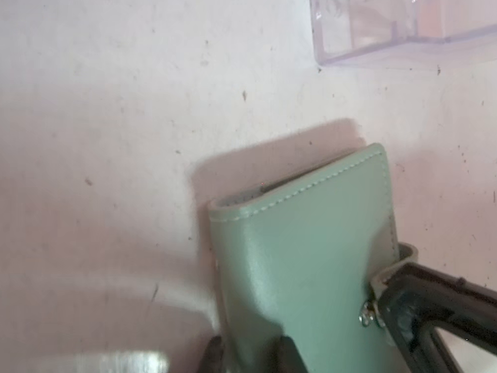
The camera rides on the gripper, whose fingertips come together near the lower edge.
How long is a straight line from the fingertips to the folded card holder at (312, 269) in inches?
Answer:
1.2 in
